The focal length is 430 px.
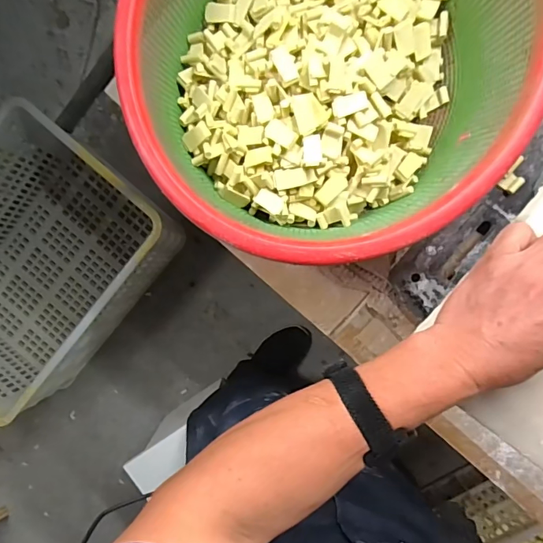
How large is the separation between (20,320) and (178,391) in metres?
0.498

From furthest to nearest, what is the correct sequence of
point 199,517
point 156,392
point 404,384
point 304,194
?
point 156,392 → point 304,194 → point 404,384 → point 199,517

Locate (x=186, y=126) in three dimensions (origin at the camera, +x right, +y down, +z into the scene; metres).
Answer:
(-0.112, -0.182, 0.576)

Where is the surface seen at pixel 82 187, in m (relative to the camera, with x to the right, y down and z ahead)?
(-0.522, -0.227, 1.177)

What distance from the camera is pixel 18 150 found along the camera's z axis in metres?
0.971

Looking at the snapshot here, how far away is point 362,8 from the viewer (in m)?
0.572

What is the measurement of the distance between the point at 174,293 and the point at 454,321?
93.0cm

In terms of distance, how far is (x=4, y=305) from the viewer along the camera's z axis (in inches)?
45.38

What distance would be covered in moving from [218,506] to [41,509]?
1334 millimetres

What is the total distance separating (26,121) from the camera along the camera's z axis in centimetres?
90.9

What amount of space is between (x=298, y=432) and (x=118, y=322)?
0.955m

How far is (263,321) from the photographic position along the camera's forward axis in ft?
3.997

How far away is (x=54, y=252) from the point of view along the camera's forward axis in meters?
1.165

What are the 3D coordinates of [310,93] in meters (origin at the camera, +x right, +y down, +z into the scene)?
(0.039, -0.193, 0.521)

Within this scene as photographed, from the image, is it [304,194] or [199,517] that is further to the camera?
[304,194]

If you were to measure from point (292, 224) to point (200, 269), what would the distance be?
670 millimetres

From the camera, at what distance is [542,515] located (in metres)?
0.635

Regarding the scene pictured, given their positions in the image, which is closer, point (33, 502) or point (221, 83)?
point (221, 83)

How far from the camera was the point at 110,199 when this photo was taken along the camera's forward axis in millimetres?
1178

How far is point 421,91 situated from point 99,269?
0.906 meters

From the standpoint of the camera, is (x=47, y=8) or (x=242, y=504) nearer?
(x=242, y=504)

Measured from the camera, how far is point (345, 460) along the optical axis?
296 mm

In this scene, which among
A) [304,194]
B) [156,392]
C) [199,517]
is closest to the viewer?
[199,517]
